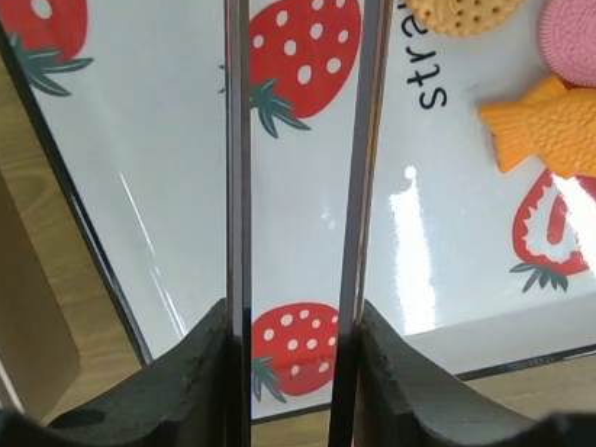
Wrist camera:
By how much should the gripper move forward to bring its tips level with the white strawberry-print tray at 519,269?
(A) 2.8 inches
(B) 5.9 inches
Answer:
A
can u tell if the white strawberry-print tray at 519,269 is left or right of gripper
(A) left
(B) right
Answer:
B
